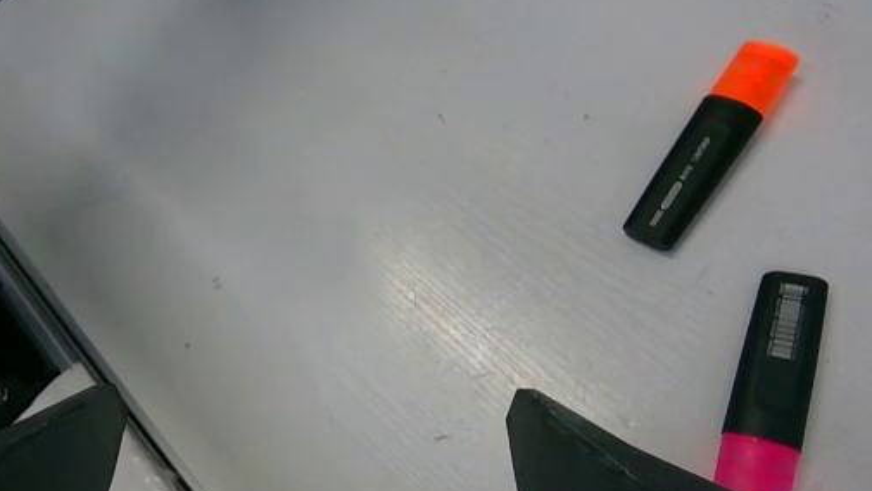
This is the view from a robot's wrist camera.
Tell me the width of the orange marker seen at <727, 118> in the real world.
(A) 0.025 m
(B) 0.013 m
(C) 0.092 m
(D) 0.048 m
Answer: (A) 0.025 m
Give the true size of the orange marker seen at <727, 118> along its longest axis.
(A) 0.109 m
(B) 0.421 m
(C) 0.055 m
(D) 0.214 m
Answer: (A) 0.109 m
